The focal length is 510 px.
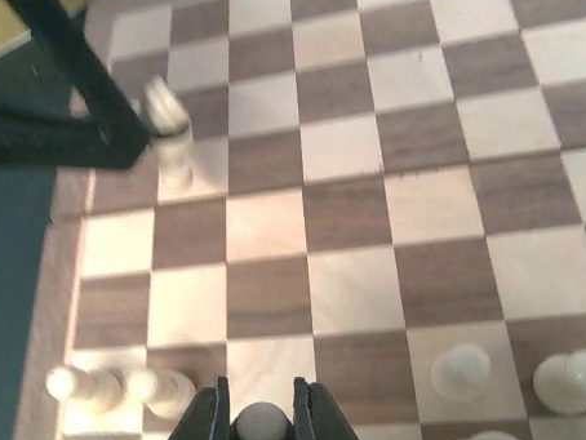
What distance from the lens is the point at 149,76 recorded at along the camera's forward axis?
24.1 cm

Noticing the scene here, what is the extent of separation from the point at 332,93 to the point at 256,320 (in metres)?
0.101

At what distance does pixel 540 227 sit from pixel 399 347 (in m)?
0.063

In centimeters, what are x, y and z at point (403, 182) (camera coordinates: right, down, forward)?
(4.0, -1.4, 19.2)

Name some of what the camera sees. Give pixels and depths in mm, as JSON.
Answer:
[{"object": "cream pawn", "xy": [261, 435], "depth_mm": 77}]

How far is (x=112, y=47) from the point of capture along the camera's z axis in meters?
0.255

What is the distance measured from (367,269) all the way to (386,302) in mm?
14

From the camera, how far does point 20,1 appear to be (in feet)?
0.346

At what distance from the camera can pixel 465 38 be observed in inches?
8.59

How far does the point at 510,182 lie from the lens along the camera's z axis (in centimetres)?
18.5

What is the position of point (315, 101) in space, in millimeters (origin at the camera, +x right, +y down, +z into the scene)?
(9, -50, 217)

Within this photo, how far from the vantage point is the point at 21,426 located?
174mm

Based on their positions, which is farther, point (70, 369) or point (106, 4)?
point (106, 4)

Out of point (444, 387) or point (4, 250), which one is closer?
point (444, 387)

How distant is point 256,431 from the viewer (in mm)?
78

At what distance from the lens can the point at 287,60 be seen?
0.230 m

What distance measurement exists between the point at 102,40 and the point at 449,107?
6.96 inches

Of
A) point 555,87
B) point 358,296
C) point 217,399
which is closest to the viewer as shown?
point 217,399
